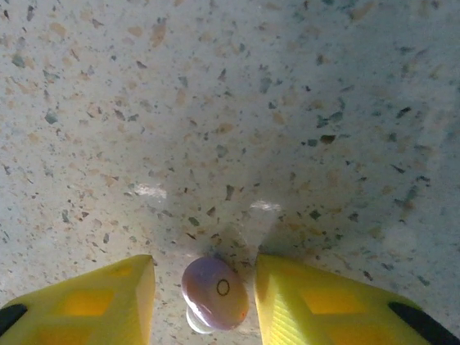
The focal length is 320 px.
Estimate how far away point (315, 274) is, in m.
0.075
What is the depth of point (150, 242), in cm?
10.1
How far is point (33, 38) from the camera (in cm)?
8.2
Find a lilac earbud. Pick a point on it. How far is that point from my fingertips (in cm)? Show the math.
Where the fingertips would meet: at (204, 270), depth ~ 9.3 cm
Lilac earbud: at (213, 289), depth ~ 8.7 cm
Ahead = object depth - fingertip depth = 8.7 - 9.3 = -0.6 cm
Right of the fingertips ~ 0.2 cm
Down from the fingertips ~ 0.3 cm
Distance = sqrt(ahead**2 + right**2 + down**2) = sqrt((-0.6)**2 + 0.2**2 + 0.3**2) = 0.7 cm
